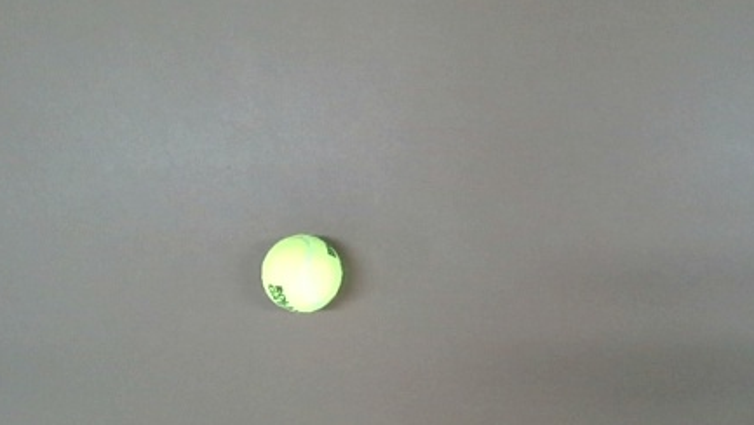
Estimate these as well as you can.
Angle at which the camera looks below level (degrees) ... 84 degrees
